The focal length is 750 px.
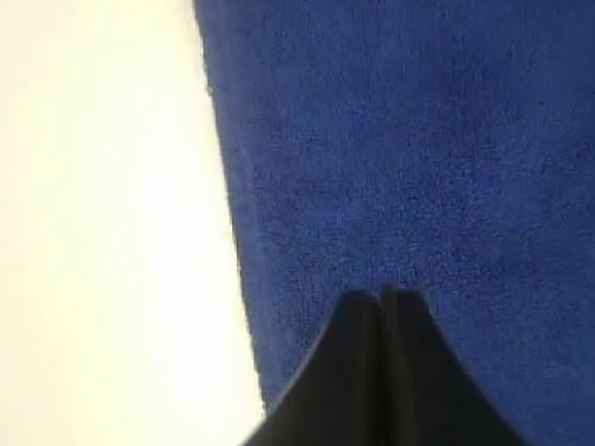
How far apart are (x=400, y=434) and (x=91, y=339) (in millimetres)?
138

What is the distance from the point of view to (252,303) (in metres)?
0.191

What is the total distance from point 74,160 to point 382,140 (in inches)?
3.17

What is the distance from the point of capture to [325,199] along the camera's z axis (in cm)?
18.1

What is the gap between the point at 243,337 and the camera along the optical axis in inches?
7.79

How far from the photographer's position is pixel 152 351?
0.202 meters

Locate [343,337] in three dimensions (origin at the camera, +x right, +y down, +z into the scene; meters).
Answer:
(0.006, 0.015, 0.100)

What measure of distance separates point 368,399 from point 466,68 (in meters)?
0.106

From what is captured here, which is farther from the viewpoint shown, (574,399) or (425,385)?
(574,399)

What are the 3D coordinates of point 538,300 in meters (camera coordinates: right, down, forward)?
(0.056, 0.018, 0.176)

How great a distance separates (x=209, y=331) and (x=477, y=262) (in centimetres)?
7.0

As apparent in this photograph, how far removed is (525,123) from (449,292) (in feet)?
0.143

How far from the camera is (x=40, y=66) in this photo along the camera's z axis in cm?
19.9

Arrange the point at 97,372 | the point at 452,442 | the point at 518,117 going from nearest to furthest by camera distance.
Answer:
the point at 452,442
the point at 518,117
the point at 97,372

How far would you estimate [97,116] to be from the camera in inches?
7.80

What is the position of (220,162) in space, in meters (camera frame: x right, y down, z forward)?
(-0.019, -0.015, 0.194)

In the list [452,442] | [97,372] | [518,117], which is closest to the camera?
[452,442]

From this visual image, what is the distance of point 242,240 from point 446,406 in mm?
111

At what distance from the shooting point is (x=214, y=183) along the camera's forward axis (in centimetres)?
19.5

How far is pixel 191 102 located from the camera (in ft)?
0.635

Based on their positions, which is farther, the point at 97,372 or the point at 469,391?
the point at 97,372

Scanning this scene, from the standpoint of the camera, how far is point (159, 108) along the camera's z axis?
0.195 m
